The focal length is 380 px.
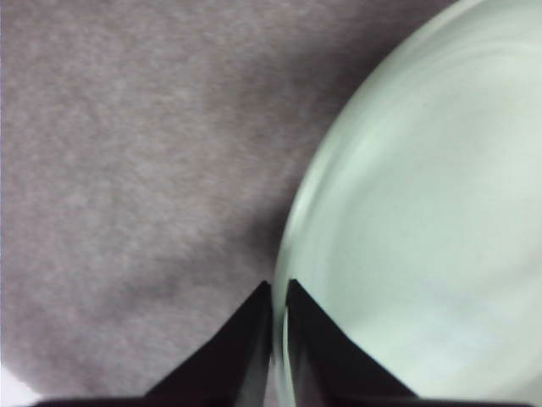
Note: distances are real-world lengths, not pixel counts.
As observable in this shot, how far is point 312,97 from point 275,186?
35 mm

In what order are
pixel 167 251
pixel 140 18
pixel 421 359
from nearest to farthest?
1. pixel 140 18
2. pixel 167 251
3. pixel 421 359

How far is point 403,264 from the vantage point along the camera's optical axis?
0.500ft

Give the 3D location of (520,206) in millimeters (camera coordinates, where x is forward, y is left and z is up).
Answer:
(161, -101, -2)

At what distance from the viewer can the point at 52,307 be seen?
13.7cm

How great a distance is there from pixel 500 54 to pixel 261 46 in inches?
3.33

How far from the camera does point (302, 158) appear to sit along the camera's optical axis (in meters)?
0.14

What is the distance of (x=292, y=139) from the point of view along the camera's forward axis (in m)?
0.14

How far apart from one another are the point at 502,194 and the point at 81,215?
16.1 centimetres

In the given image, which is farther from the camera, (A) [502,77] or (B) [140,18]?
(A) [502,77]

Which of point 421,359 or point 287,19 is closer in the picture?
point 287,19

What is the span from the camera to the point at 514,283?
0.17 metres

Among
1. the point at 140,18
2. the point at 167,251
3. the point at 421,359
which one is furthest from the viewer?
the point at 421,359

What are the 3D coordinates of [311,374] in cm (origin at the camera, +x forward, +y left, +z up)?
(7.9, -0.7, -3.5)

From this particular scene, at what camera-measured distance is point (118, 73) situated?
12.3 cm

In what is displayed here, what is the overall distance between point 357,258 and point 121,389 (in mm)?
105

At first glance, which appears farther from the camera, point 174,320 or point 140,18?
point 174,320

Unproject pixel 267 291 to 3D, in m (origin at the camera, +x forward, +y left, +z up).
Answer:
(0.117, 0.003, -0.027)

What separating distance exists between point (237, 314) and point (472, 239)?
10.9 centimetres

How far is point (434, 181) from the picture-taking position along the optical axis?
149mm

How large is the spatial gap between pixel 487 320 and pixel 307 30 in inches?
5.58

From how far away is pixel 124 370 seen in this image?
0.489 feet

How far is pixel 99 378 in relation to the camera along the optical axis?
0.15 m
